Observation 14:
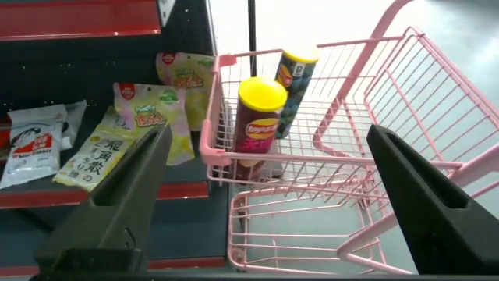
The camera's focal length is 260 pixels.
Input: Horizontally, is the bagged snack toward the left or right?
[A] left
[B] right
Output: [A] left
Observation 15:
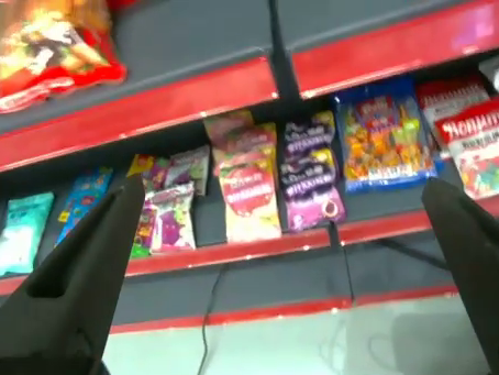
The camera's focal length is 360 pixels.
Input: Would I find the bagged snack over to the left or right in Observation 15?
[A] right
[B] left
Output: [B] left
